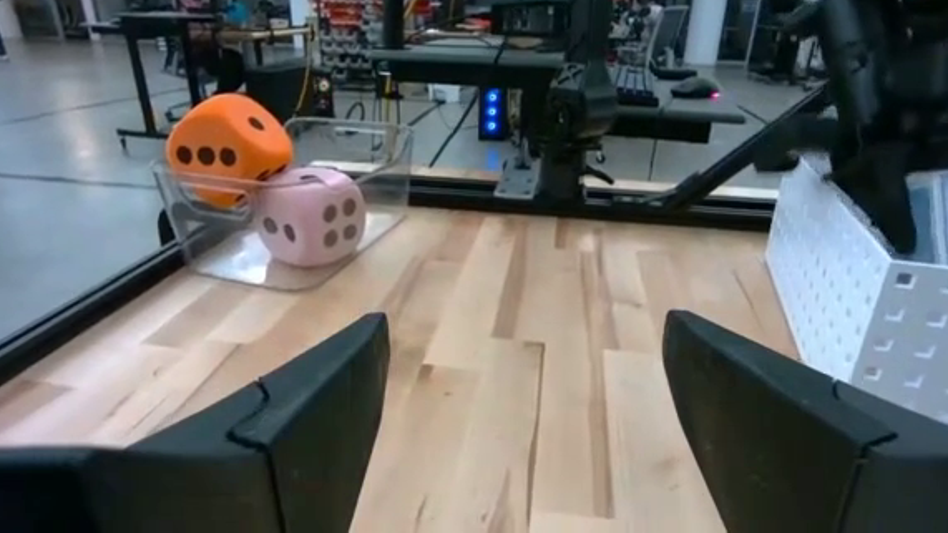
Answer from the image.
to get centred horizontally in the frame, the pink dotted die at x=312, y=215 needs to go right.
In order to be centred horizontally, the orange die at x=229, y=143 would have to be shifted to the right.
